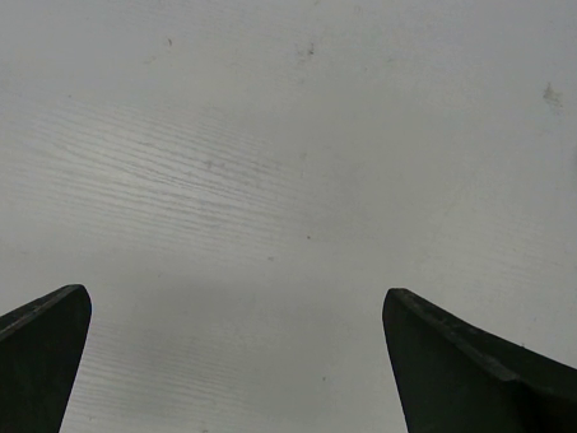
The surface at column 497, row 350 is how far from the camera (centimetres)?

Along the camera's viewing axis, the surface at column 497, row 350 is 9.5 centimeters out.

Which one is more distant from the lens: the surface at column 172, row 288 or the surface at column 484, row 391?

Of the surface at column 172, row 288 and the surface at column 484, row 391, the more distant from the viewpoint is the surface at column 172, row 288.

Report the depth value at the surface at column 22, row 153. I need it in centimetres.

The surface at column 22, row 153 appears at a camera distance of 29.9 centimeters.

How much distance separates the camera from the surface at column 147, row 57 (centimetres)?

The estimated depth of the surface at column 147, row 57 from the camera is 32.0 centimeters.

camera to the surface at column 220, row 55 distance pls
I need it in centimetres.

Along the camera's viewing axis, the surface at column 220, row 55 is 33.2 centimeters out.

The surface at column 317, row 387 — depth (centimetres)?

The estimated depth of the surface at column 317, row 387 from the camera is 34.2 centimeters.

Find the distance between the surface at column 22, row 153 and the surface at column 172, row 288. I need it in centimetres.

From the surface at column 22, row 153 to the surface at column 172, row 288 it is 12.6 centimeters.

